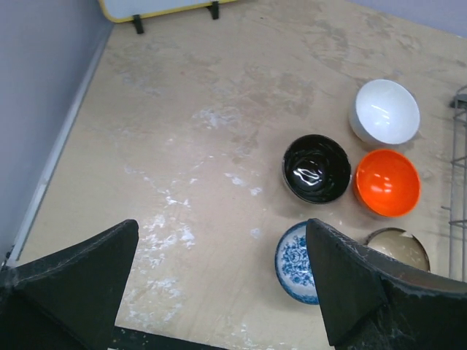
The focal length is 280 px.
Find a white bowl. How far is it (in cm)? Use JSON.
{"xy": [384, 113], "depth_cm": 51.0}
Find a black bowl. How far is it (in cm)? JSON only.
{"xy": [317, 171], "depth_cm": 48.3}
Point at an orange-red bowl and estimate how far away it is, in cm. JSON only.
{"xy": [387, 185], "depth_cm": 48.5}
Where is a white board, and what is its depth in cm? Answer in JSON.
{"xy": [119, 11], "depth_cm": 48.2}
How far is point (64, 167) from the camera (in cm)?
45.1
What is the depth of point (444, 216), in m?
0.51
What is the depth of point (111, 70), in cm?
49.6
